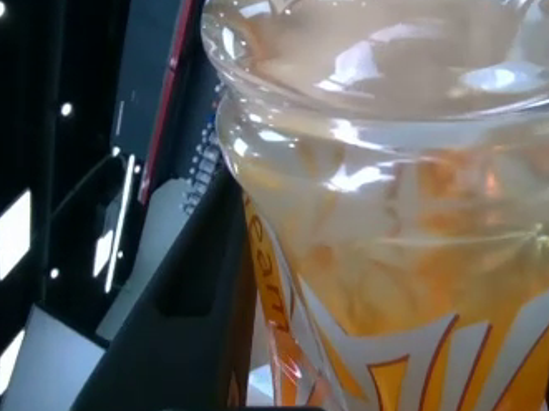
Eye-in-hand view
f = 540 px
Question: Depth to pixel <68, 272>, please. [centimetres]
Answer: 422.7

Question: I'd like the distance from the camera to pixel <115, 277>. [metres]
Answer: 4.560

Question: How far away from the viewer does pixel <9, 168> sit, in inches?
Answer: 127.9

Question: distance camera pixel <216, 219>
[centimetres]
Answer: 10.2

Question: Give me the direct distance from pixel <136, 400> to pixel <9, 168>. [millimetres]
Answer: 3498

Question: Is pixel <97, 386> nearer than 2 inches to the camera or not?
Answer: no

